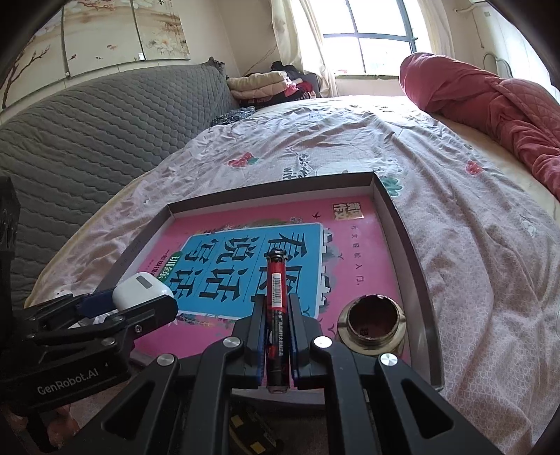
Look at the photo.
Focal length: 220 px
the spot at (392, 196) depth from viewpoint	236 millimeters
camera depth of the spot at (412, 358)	93 millimeters
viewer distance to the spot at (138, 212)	377 millimeters
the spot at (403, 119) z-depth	504 millimeters
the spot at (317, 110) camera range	785 millimeters
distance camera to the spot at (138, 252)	246 millimeters
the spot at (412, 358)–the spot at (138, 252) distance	312 millimeters
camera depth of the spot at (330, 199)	247 millimeters
